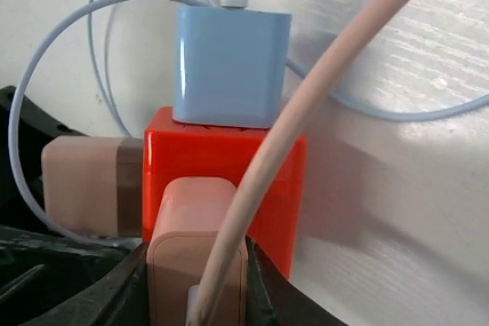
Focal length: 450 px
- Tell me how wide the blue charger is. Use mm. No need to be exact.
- Around 39 millimetres across.
